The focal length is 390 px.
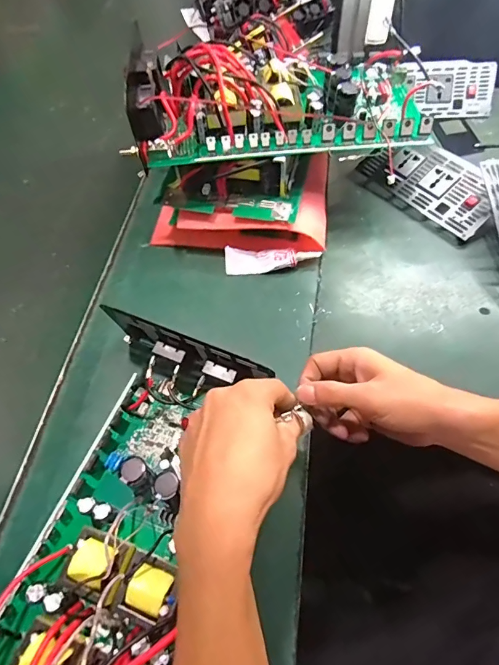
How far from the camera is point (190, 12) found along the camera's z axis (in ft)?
2.910

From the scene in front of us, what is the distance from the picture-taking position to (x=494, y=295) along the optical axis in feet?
1.555

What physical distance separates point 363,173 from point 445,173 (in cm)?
11.0

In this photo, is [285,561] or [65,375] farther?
[65,375]

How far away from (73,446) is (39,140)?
25.71 inches

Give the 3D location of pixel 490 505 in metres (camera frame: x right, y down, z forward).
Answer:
(0.314, 0.227, 0.507)

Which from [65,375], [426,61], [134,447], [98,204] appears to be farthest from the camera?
[426,61]

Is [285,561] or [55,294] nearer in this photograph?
[285,561]

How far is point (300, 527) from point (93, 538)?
18.2cm

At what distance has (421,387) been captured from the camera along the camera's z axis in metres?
0.305

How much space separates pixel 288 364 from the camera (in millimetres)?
440

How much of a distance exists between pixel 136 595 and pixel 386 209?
536 millimetres

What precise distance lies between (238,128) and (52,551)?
1.588 ft

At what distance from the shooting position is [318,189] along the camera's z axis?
1.691ft

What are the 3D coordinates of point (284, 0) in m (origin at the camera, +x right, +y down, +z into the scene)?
(0.068, -0.645, 0.754)

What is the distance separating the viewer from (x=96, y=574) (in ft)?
0.999

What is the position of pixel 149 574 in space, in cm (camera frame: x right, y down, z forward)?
(-8.0, 19.3, 31.1)

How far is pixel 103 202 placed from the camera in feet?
1.903

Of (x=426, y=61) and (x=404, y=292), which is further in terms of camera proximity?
(x=426, y=61)

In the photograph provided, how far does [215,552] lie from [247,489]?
0.037 meters

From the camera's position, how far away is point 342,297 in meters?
0.482

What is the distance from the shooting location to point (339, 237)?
1.737ft

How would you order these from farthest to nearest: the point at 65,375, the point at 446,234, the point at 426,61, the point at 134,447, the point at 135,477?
the point at 426,61 > the point at 446,234 > the point at 65,375 > the point at 134,447 > the point at 135,477
